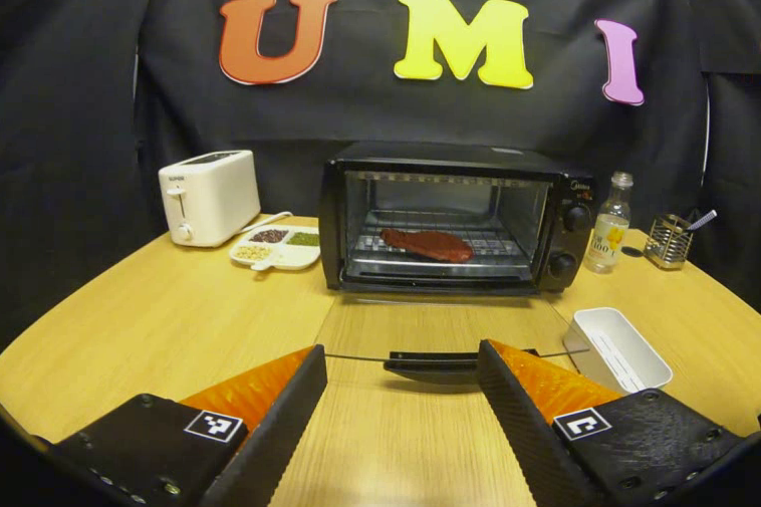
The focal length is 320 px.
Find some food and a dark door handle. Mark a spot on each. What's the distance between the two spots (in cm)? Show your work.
Food: at (427, 244), depth ≈ 42.4 cm
Dark door handle: at (432, 362), depth ≈ 24.5 cm
Offset in the image plane ≈ 9.7 cm
Depth offset = 42.4 - 24.5 = 17.9 cm
Total distance = sqrt(offset in the image plane^2 + depth offset^2) = sqrt(9.7^2 + 17.9^2) = 20.4 cm
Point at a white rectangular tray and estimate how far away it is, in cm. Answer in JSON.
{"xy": [616, 347], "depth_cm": 28.2}
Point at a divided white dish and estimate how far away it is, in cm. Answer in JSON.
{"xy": [275, 246], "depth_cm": 49.5}
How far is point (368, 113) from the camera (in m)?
0.695
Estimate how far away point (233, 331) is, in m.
0.307
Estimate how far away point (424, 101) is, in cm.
69.9
